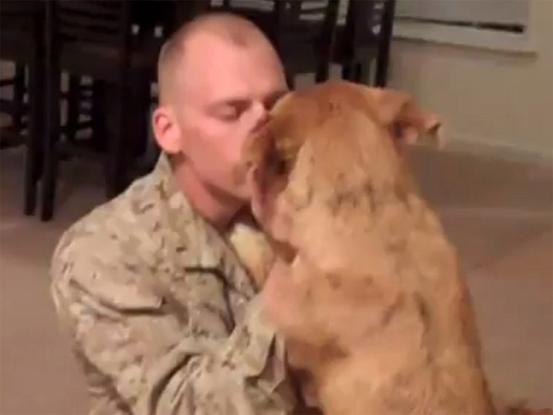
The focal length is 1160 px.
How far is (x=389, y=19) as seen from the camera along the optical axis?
4.93m

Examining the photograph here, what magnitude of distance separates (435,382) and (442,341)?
0.15 ft

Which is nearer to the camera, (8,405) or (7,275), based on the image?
(8,405)

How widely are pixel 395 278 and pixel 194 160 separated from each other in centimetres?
34

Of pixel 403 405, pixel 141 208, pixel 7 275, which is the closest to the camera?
pixel 403 405

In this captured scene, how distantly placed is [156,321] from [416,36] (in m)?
4.26

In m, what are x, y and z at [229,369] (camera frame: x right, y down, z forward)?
(-0.05, 0.18, 1.30)

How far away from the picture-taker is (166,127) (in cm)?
148

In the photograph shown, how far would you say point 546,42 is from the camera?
516 cm

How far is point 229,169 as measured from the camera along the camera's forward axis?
1414 millimetres

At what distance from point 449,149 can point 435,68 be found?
45cm

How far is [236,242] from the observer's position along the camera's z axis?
4.91ft

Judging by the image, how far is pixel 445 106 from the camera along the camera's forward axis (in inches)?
216

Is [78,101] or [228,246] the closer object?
[228,246]

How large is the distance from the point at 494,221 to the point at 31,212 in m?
1.58

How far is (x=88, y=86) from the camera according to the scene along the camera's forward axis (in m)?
4.64

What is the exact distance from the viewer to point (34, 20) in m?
3.78

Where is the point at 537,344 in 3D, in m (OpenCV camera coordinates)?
(0.66, 0.34, 2.92)

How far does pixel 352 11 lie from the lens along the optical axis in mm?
4512

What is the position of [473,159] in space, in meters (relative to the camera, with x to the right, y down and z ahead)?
(0.86, -0.21, 5.10)

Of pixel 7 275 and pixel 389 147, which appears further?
pixel 7 275

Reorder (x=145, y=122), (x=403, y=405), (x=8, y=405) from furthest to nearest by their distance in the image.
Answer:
1. (x=145, y=122)
2. (x=8, y=405)
3. (x=403, y=405)

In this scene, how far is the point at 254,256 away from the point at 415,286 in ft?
0.99
